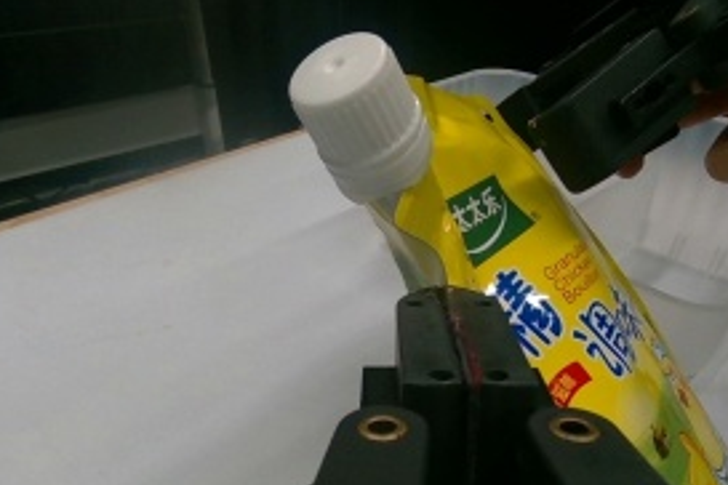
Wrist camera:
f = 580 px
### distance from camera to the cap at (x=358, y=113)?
The camera is 4.7 in from the cap at (x=358, y=113).

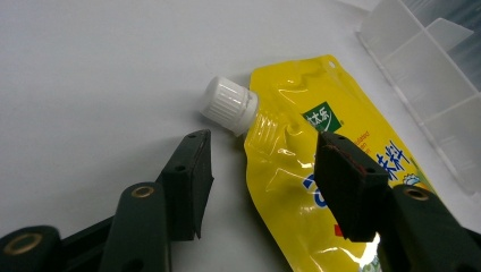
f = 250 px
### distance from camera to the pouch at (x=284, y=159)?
The camera is 4.1 in from the pouch at (x=284, y=159).

